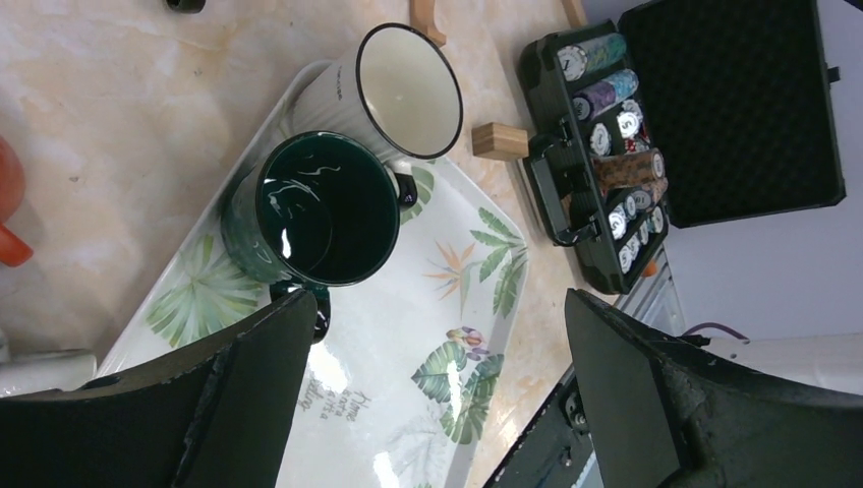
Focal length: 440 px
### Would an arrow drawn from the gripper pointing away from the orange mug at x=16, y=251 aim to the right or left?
right

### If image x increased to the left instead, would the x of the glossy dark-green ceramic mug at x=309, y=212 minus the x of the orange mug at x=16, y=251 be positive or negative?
negative

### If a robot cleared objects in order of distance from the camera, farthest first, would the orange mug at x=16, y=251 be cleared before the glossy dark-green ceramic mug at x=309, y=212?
no

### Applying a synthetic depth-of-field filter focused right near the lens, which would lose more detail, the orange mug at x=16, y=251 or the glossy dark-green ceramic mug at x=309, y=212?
the glossy dark-green ceramic mug

